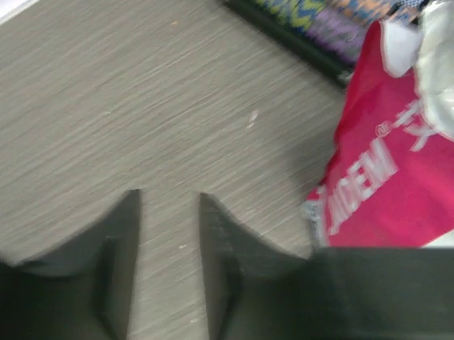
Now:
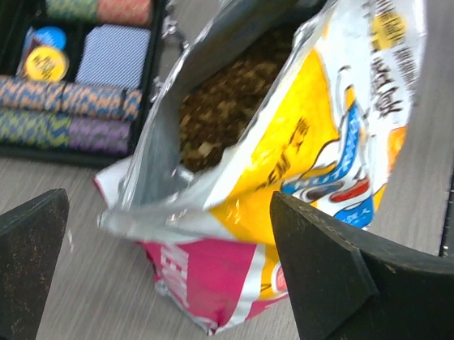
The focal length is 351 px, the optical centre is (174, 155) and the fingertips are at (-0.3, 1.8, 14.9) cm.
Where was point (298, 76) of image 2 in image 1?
out of view
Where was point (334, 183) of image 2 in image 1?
out of view
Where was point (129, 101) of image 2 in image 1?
[397, 16]
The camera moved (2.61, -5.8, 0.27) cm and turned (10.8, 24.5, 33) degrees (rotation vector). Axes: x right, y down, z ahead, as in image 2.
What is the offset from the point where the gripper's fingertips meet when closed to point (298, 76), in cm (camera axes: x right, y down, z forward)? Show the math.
Same point in image 1: out of view, so can't triangulate
Depth by eye ~ 16.3 cm
Right of the camera = (x - centre x) * depth / focal length = (298 - 174) * 16.3 / 351 = 5.8 cm
Down from the camera = (y - centre y) * depth / focal length = (76 - 155) * 16.3 / 351 = -3.7 cm
From the fingertips = (right, down, depth) - fingertips = (5.8, -3.7, 16.3) - (-0.3, 1.8, 14.9) = (6.1, -5.5, 1.4) cm
Between the fingers? no
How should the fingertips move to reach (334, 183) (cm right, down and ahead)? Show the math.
Same point in image 1: out of view, so can't triangulate
Depth by eye ~ 19.8 cm
Right of the camera = (x - centre x) * depth / focal length = (334 - 174) * 19.8 / 351 = 9.0 cm
Down from the camera = (y - centre y) * depth / focal length = (183 - 155) * 19.8 / 351 = 1.6 cm
From the fingertips = (right, down, depth) - fingertips = (9.0, 1.6, 19.8) - (-0.3, 1.8, 14.9) = (9.3, -0.2, 4.9) cm
Between the fingers? no
